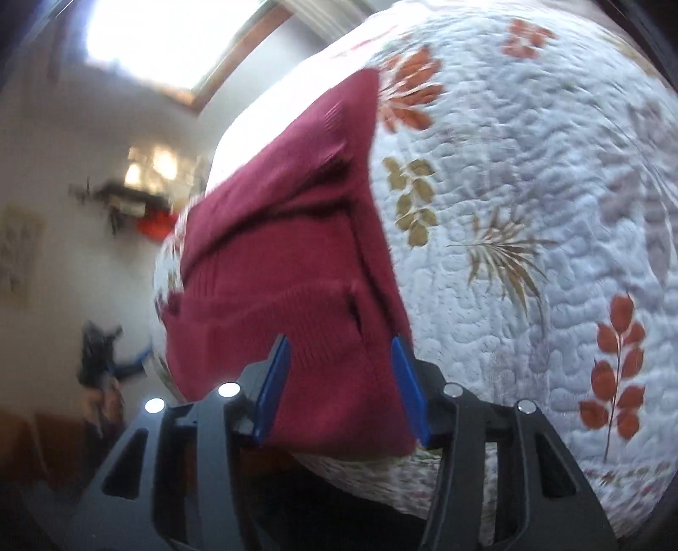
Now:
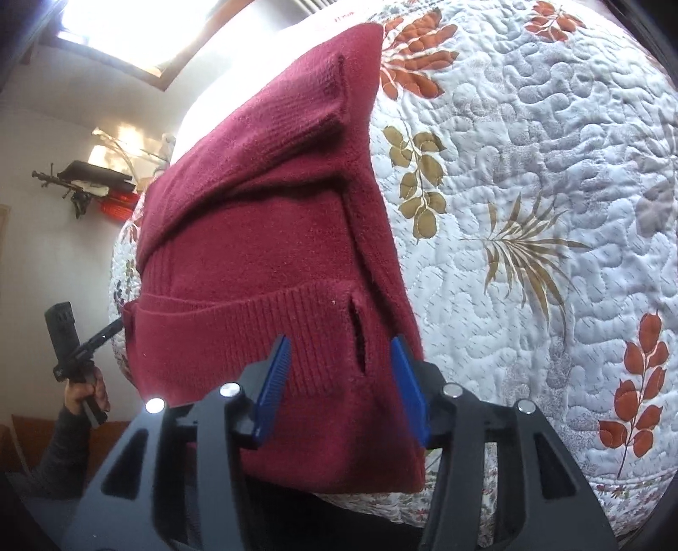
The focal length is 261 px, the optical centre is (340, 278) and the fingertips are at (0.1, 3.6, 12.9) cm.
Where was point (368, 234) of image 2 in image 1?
[369, 244]
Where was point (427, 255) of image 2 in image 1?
[419, 259]
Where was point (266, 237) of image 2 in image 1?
[293, 248]
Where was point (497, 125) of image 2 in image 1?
[477, 147]
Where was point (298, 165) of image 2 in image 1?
[316, 193]
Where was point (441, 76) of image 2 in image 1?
[430, 109]
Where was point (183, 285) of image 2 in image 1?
[225, 288]
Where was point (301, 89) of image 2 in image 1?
[315, 132]
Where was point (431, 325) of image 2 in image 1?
[421, 314]
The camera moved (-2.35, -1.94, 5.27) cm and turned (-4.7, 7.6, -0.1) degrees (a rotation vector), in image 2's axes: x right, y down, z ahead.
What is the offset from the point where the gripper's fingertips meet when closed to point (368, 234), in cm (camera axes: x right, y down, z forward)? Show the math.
Same point in image 1: (369, 244)
Lens distortion: small
Without the rotation = (369, 244) rotated by (4.7, -7.6, 0.1) degrees = (334, 222)
Disparity in x = 334 - 368 = -34 px
Pixels from centre = 334 - 340 = -6 px
Depth = (focal length * move right - pixels from centre * move ahead) / disparity = (261 * (-2.35) - (-6) * 5.27) / (-34) = (-613.35 - (-31.62)) / (-34) = -581.73 / (-34) = 17.1 cm
Right of the camera = (x - centre x) * depth / focal length = (368 - 340) * 17.1 / 261 = 1.8 cm
Down from the camera = (y - centre y) * depth / focal length = (234 - 278) * 17.1 / 261 = -2.9 cm
From the fingertips = (right, down, depth) - fingertips = (1.8, -2.9, 17.1) - (0.1, 3.6, 12.9) = (1.7, -6.5, 4.2) cm
Between the fingers? no
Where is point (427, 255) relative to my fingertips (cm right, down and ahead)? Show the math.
Same point in image 1: (419, 259)
Lens distortion: small
Without the rotation = (419, 259) rotated by (4.7, -7.6, 0.1) degrees = (383, 238)
Disparity in x = 383 - 427 = -44 px
Pixels from centre = 383 - 340 = 43 px
Depth = (focal length * move right - pixels from centre * move ahead) / disparity = (261 * (-2.35) - 43 * 5.27) / (-44) = (-613.35 - 226.61) / (-44) = -839.96 / (-44) = 19.1 cm
Right of the camera ≈ 6.6 cm
Down from the camera ≈ -1.7 cm
From the fingertips = (right, down, depth) - fingertips = (6.6, -1.7, 19.1) - (0.1, 3.6, 12.9) = (6.5, -5.3, 6.2) cm
Between the fingers? no
